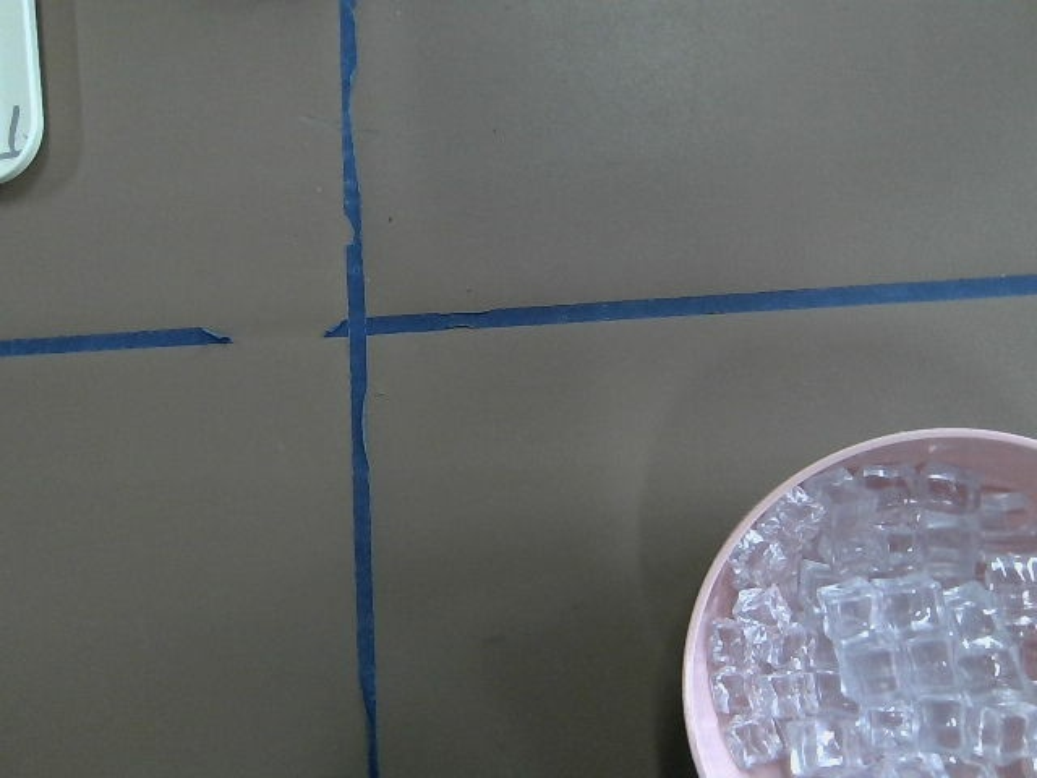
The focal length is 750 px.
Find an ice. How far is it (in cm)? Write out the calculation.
Pixel: (754, 744)
Opposite edges: (728, 747), (777, 732)
Span in pixels = sqrt((777 - 728)^2 + (747 - 732)^2) = 51 px
Actual span: about 2.3 cm
Depth = focal length * actual span / span in pixels = 750 * 2.3 / 51 = 33.8 cm
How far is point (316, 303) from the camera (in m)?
0.416
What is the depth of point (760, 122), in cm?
38.8
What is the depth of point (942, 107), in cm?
37.7
